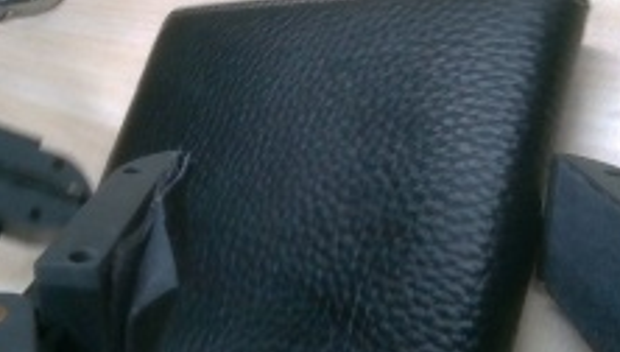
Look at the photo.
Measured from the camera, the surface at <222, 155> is 14.3 cm away.
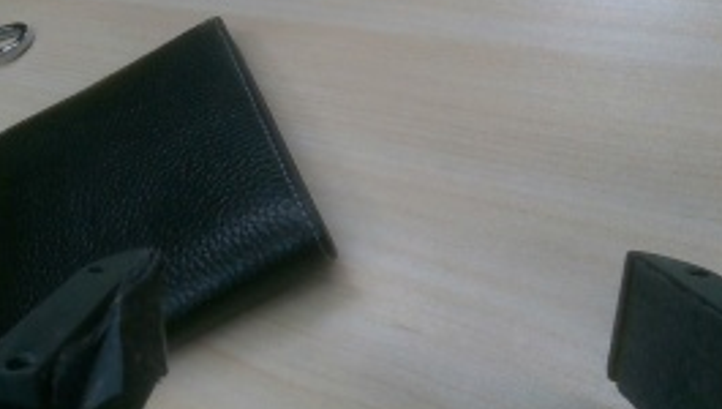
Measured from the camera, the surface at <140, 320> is 8.2 cm away.
